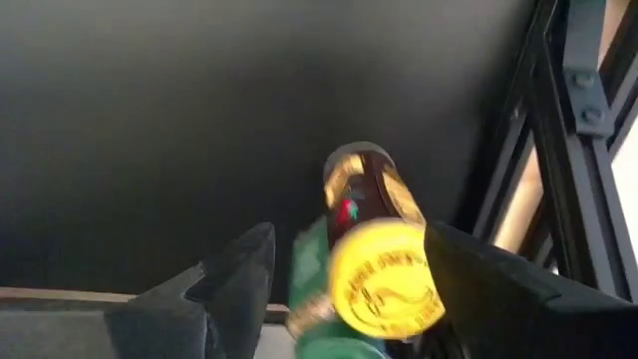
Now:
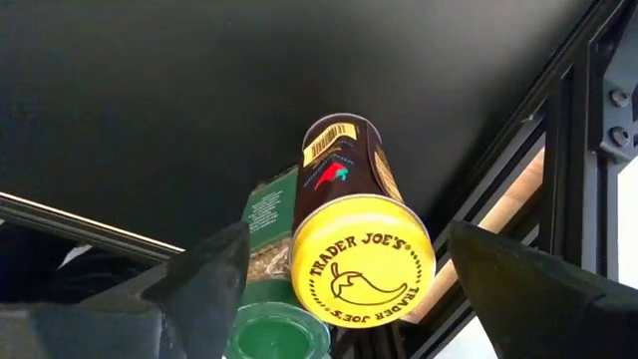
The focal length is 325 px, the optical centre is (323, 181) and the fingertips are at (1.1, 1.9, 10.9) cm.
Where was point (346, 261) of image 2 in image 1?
[372, 284]
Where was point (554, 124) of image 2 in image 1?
[536, 116]
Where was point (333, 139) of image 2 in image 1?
[344, 173]
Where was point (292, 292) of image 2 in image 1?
[341, 320]
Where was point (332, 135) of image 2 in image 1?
[342, 169]
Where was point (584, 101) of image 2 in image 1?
[553, 89]
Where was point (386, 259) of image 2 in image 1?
[405, 275]
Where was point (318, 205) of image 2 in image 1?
[339, 237]
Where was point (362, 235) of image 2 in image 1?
[378, 261]
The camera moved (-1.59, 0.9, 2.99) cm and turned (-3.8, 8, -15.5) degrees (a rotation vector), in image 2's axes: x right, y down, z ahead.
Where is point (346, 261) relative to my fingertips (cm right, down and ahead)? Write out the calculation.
Same point in image 1: (372, 284)
Lens distortion: small
Without the rotation = (372, 284) rotated by (3.8, -8, 15.5) degrees = (301, 263)
Parallax in x = 301 - 346 = -45 px
Pixels from centre = 301 - 323 = -22 px
Depth = (focal length * move right - pixels from centre * move ahead) / parallax = (325 * (-1.59) - (-22) * 2.99) / (-45) = (-516.75 - (-65.78)) / (-45) = -450.97 / (-45) = 10.0 cm
Right of the camera = (x - centre x) * depth / focal length = (346 - 323) * 10.0 / 325 = 0.7 cm
Down from the camera = (y - centre y) * depth / focal length = (261 - 181) * 10.0 / 325 = 2.5 cm
From the fingertips = (right, down, depth) - fingertips = (0.7, 2.5, 10.0) - (1.1, 1.9, 10.9) = (-0.4, 0.6, -0.9) cm
Between the fingers? yes
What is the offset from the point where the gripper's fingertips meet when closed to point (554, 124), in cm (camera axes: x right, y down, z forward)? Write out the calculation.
Same point in image 1: (536, 116)
Lens distortion: small
Without the rotation = (536, 116) rotated by (3.8, -8, 15.5) degrees = (490, 149)
Parallax in x = 490 - 554 = -64 px
Pixels from centre = 490 - 323 = 167 px
Depth = (focal length * move right - pixels from centre * move ahead) / parallax = (325 * (-1.59) - 167 * 2.99) / (-64) = (-516.75 - 499.33) / (-64) = -1016.08 / (-64) = 15.9 cm
Right of the camera: about 11.5 cm
Down from the camera: about -2.8 cm
From the fingertips = (right, down, depth) - fingertips = (11.5, -2.8, 15.9) - (1.1, 1.9, 10.9) = (10.4, -4.7, 5.0) cm
Between the fingers? no
